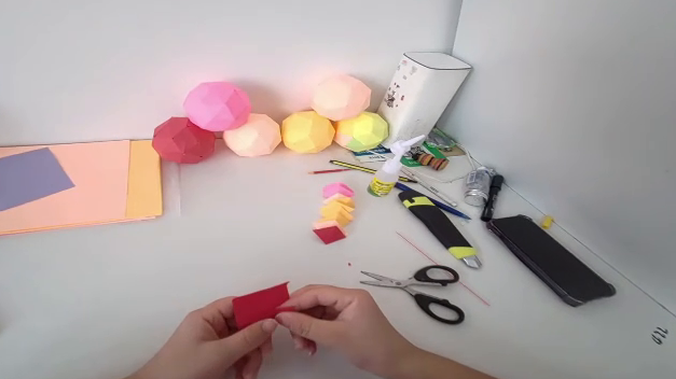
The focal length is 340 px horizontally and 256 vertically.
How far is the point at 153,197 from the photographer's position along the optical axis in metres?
0.449

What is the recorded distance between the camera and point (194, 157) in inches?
19.06

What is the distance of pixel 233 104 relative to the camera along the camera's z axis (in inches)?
17.18

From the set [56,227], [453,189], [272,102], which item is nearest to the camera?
[56,227]

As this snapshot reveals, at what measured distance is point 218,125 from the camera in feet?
1.478

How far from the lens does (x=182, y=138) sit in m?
0.457

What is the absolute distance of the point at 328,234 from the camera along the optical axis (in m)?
0.456

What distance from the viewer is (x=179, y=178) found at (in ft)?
1.605

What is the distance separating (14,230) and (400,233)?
0.485 m

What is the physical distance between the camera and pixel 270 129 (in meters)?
0.523

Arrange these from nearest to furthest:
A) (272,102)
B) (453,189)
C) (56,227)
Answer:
(56,227), (272,102), (453,189)

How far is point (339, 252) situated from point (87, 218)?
325 mm

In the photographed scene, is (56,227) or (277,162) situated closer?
(56,227)

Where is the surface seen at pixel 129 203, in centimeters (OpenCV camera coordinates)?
(-28.2, 2.7, 43.3)

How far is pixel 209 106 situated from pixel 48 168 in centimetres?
27.6

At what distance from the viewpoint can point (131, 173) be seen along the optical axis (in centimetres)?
47.5

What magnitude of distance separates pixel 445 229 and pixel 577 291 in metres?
0.163

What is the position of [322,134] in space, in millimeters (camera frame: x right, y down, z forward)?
(-28, -119, 559)

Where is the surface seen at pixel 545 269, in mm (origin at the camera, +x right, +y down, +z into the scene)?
(253, 129, 496)

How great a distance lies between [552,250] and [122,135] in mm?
677

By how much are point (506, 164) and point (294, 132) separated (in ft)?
1.201
